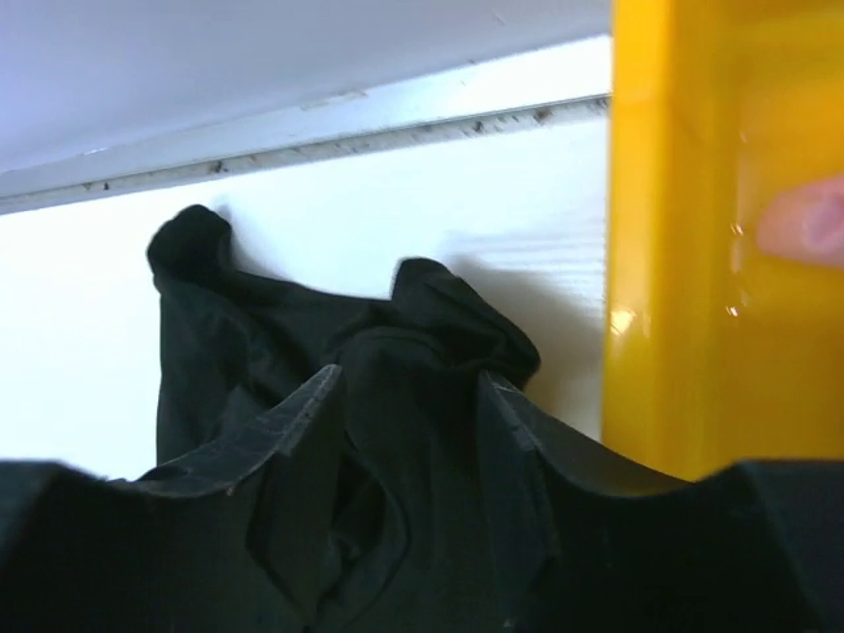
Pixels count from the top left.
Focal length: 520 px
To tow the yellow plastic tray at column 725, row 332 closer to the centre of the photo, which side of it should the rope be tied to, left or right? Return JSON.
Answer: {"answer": "left"}
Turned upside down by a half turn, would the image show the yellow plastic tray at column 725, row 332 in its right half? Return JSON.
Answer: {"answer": "no"}
